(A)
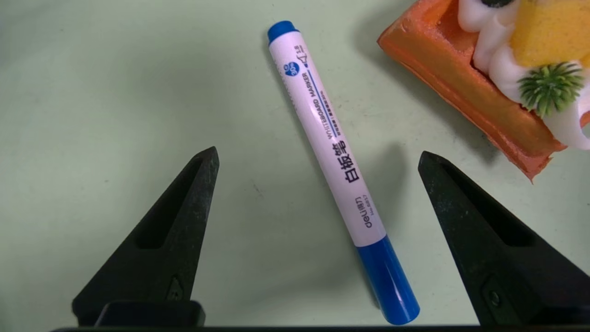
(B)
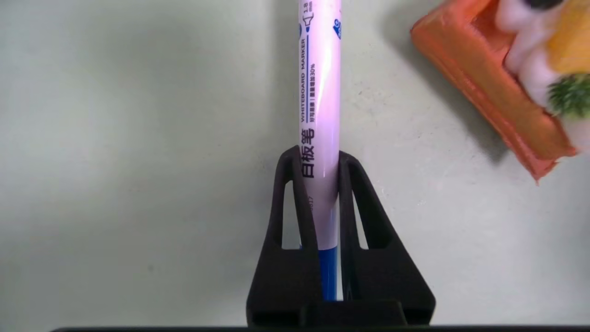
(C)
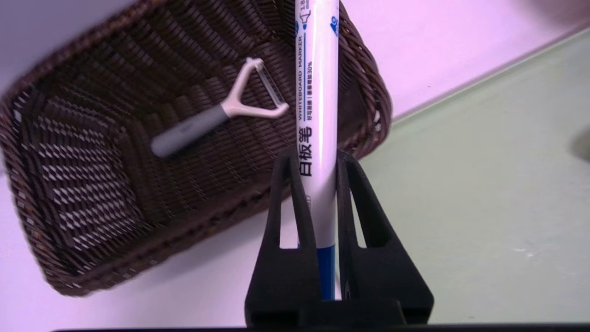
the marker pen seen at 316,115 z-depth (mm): 110
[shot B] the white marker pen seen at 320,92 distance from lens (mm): 109
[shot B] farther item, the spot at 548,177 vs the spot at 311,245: spot at 548,177
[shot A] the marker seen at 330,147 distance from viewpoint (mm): 129
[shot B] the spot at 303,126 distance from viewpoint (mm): 113
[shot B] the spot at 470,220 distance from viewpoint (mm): 147
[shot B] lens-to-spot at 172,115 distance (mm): 145
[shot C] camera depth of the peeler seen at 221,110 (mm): 299
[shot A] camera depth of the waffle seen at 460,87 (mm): 112
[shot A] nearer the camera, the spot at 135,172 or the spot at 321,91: spot at 321,91
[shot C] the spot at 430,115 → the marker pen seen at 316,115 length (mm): 211
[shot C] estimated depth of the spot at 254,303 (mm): 66
